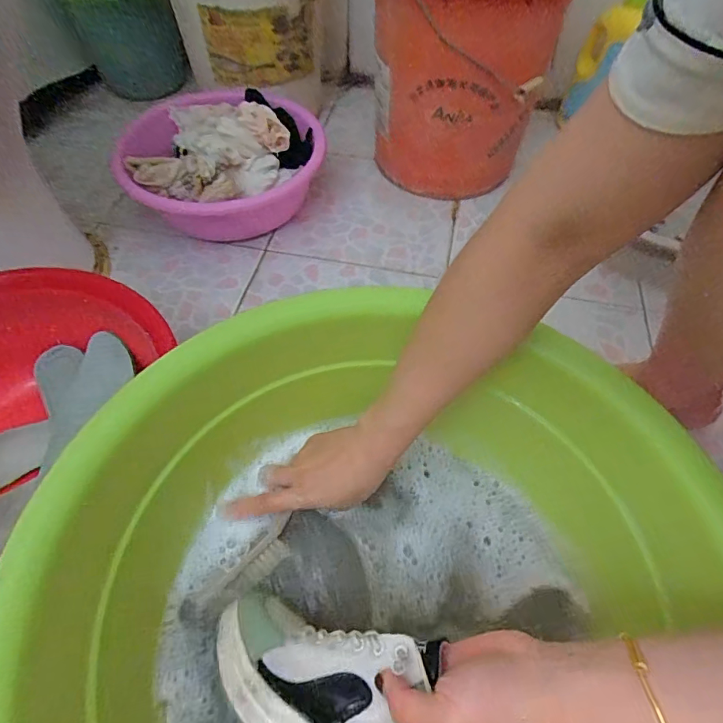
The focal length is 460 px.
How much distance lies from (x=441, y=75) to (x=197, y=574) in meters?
0.689

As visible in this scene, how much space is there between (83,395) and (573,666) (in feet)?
1.781

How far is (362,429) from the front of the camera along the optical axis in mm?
422

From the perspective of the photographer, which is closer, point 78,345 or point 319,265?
point 78,345

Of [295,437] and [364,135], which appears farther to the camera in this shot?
[364,135]

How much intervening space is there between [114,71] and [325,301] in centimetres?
84.7

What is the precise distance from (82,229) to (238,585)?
626 millimetres

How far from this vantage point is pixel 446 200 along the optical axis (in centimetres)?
83.6

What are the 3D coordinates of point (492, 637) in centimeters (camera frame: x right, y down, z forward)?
(8.6, 18.0, 29.9)

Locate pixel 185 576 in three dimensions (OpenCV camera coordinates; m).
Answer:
(-0.160, 0.196, 0.417)

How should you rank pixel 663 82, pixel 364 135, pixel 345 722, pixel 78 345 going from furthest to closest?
pixel 364 135 → pixel 78 345 → pixel 345 722 → pixel 663 82

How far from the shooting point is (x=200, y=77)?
0.887m

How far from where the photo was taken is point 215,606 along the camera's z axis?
0.401 meters

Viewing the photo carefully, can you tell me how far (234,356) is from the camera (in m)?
0.397

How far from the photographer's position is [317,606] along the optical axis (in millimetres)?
418

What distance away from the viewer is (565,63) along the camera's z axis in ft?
2.453

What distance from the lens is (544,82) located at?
724 millimetres

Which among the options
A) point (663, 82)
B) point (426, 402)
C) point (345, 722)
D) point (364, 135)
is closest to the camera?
point (663, 82)

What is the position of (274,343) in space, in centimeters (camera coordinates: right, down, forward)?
(-7.8, -1.6, 40.9)

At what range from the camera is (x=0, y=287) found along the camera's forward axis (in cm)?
50.4

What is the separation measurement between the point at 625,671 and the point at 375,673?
15.0cm

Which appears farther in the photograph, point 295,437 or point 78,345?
point 78,345

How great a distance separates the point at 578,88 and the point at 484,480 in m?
0.783
